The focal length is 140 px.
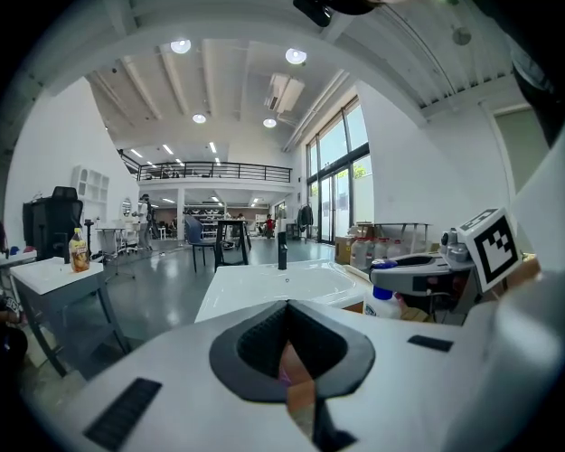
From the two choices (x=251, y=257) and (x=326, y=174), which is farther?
(x=326, y=174)

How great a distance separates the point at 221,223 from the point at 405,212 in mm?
2921

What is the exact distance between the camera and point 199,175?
5.851 m

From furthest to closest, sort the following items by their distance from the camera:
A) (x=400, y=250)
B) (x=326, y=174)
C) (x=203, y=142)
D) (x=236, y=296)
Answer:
(x=203, y=142) > (x=326, y=174) > (x=400, y=250) > (x=236, y=296)

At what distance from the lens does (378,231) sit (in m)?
2.163

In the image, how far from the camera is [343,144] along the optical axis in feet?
11.980

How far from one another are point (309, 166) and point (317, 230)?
283.5 cm

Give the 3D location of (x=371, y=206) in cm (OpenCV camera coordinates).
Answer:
(213.1, -47.9, 291.7)

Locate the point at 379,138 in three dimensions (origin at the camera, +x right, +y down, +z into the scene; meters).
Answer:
(1.960, -1.801, 2.188)

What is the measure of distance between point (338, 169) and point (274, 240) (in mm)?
3781

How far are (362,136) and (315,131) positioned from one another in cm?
240.6

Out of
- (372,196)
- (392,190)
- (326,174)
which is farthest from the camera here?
(326,174)

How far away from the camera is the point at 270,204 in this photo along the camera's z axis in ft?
25.623

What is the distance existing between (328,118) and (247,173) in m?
4.142

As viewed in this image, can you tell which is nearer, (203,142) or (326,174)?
(326,174)

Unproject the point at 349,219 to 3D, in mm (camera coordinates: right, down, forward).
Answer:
(1838, -195, 3542)

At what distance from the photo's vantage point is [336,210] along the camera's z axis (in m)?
4.149

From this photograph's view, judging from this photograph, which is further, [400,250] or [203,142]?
[203,142]

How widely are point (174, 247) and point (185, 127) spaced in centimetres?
594.3

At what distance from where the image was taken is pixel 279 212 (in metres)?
7.149

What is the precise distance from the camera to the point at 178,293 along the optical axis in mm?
1113

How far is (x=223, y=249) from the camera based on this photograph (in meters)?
3.452

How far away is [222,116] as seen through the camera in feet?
17.409
